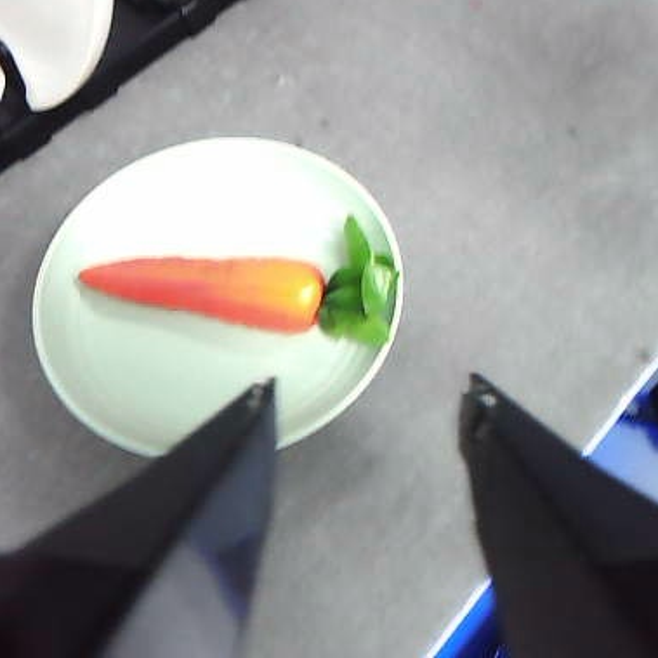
How much more must the gripper move forward for its fingers to be level with the carrot at pixel (275, 294)?
about 10.7 inches
What is the forward (approach-axis) distance from the jaw tips to the plate at pixel (143, 372)?
about 10.1 inches
Does the carrot at pixel (275, 294) lie left or right of the jaws?
left
left or right to line up w/ the plate at pixel (143, 372)?
left
